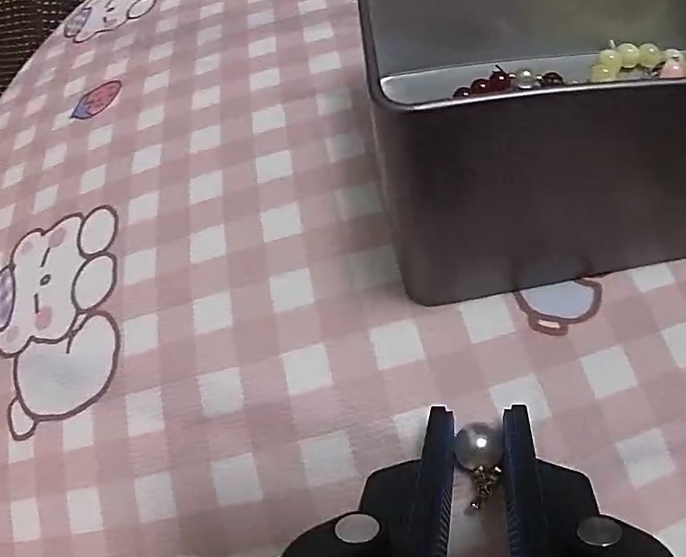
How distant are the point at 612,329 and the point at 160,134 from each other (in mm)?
174

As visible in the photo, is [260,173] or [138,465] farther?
[260,173]

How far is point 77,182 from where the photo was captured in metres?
0.202

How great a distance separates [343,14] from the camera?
22.5cm

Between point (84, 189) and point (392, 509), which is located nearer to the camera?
point (392, 509)

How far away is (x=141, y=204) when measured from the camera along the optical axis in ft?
0.615

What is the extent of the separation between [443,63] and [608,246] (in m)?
0.097

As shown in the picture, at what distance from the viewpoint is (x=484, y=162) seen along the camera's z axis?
0.328 feet

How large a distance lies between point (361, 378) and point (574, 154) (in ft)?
0.247

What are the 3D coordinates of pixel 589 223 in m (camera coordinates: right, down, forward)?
(0.057, -0.013, 0.120)

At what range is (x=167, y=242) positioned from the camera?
175 millimetres

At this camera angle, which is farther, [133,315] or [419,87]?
[419,87]

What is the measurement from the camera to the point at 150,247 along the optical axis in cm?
17.6

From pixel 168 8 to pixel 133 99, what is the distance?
0.075 meters

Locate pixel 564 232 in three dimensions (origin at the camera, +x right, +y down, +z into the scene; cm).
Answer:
(5.1, -1.1, 12.1)

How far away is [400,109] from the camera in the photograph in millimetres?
89

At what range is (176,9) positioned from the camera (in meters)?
0.259

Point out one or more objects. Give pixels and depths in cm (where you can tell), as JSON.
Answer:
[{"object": "grey metal tin", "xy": [626, 186], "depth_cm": 10.8}, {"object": "dark red bead bracelet", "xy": [505, 82]}, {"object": "pearl earring", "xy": [475, 448], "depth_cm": 12.2}, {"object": "round table", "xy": [191, 237], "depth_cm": 17.5}, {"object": "pale yellow bead bracelet", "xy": [647, 60]}]
